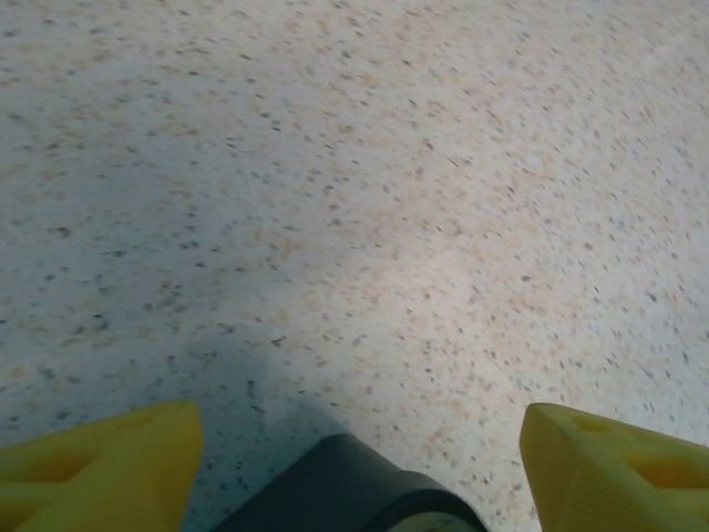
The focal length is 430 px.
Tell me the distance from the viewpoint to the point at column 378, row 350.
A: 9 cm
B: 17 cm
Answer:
B
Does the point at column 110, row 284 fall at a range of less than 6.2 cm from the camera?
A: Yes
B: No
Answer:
B
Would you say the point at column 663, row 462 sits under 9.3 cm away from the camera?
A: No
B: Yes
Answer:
B
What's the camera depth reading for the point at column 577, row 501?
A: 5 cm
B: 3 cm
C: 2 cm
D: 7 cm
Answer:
D
